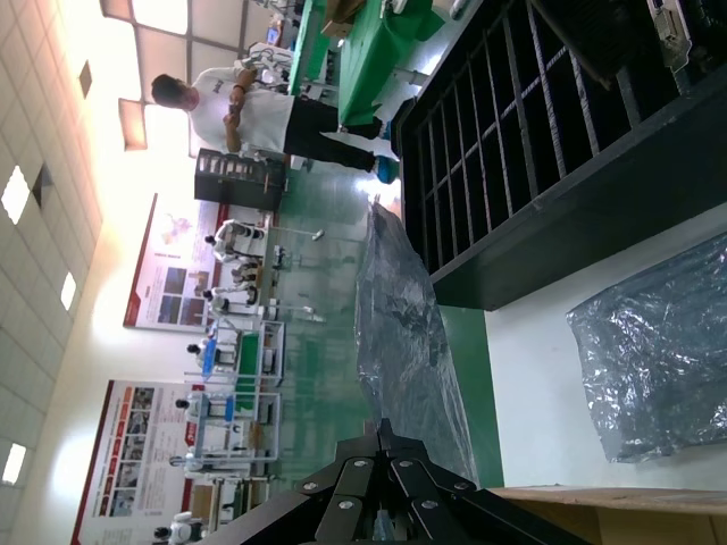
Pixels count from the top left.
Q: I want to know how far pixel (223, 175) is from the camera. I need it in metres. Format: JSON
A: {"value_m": 7.17}
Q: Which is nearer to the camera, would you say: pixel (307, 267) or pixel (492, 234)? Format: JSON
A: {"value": "pixel (492, 234)"}
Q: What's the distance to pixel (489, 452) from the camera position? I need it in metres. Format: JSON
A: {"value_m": 1.80}
